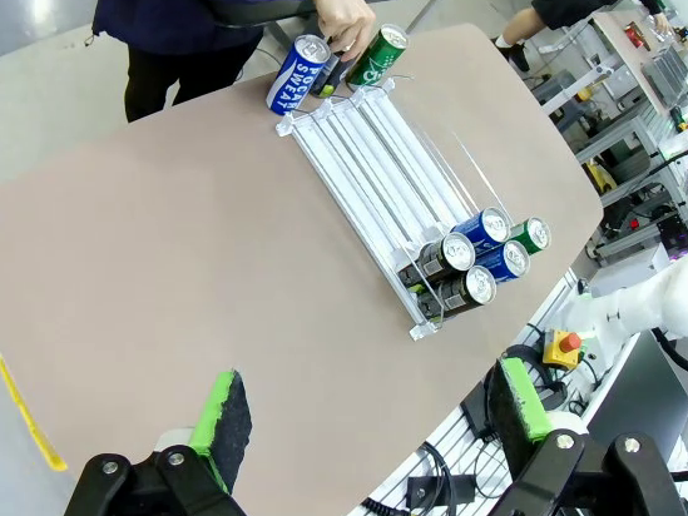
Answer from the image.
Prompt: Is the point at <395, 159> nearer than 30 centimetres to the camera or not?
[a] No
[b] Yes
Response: [a] No

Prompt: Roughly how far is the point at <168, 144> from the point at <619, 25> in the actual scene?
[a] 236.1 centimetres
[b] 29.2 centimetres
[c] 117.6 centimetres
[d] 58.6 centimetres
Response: [a] 236.1 centimetres

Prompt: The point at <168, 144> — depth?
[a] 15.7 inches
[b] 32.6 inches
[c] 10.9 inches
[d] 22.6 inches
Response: [d] 22.6 inches

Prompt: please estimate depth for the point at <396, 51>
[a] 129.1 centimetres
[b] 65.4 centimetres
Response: [b] 65.4 centimetres

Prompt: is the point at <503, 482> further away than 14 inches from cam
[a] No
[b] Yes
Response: [b] Yes

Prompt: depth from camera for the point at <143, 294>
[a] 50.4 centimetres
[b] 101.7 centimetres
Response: [a] 50.4 centimetres

